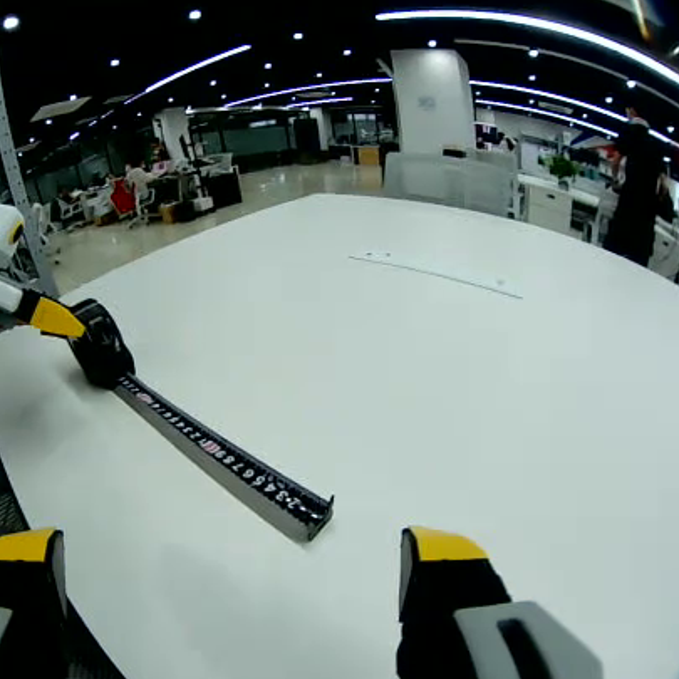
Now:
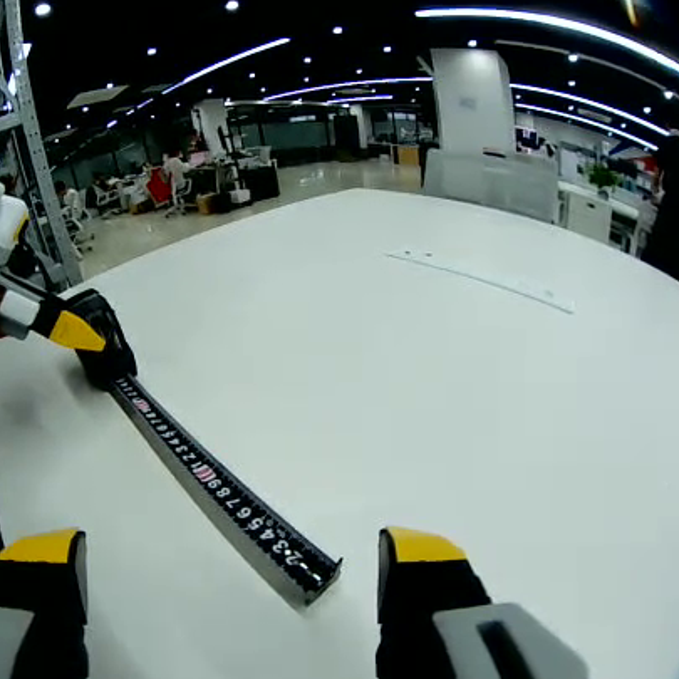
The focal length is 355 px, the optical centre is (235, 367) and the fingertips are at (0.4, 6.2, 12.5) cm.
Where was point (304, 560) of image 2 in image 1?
[303, 504]
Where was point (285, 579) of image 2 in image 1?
[290, 520]
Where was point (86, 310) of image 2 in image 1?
[88, 317]
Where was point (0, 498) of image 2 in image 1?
[21, 493]
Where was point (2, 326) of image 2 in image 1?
out of view
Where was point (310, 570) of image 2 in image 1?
[309, 511]
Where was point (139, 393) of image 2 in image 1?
[141, 388]
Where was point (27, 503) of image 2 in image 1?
[48, 495]
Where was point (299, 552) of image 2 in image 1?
[298, 498]
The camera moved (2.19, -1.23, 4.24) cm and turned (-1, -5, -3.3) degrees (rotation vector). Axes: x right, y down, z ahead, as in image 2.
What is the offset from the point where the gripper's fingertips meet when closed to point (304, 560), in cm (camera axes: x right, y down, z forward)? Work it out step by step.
Match in image 1: (303, 504)
Lens distortion: too large to triangulate
Estimated depth ≈ 15.4 cm
Right of the camera ≈ 3.4 cm
Down from the camera ≈ 9.5 cm
From the fingertips = (right, down, depth) - fingertips = (3.4, 9.5, 15.4) - (0.4, 6.2, 12.5) = (3.0, 3.3, 2.9) cm
If I closed now, would that point be between the fingertips? no
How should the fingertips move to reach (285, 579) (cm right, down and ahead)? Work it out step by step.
Match in image 1: (290, 520)
Lens distortion: too large to triangulate
Estimated depth ≈ 15.1 cm
Right of the camera ≈ 2.5 cm
Down from the camera ≈ 10.4 cm
From the fingertips = (right, down, depth) - fingertips = (2.5, 10.4, 15.1) - (0.4, 6.2, 12.5) = (2.1, 4.2, 2.6) cm
If I closed now, would that point be between the fingertips? no
